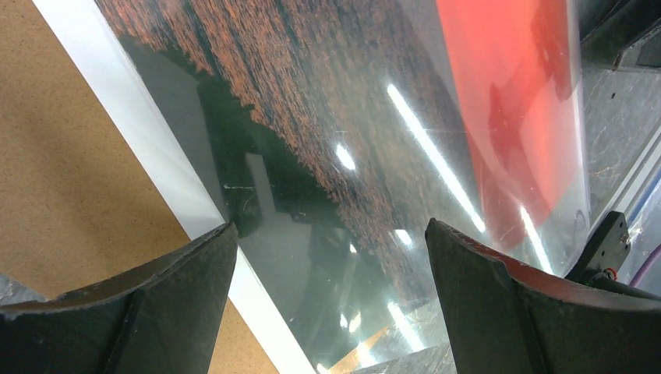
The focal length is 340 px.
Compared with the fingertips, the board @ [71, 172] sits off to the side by 0.092 metres left.
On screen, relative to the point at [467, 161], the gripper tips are lower.
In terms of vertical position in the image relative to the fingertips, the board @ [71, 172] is further up.
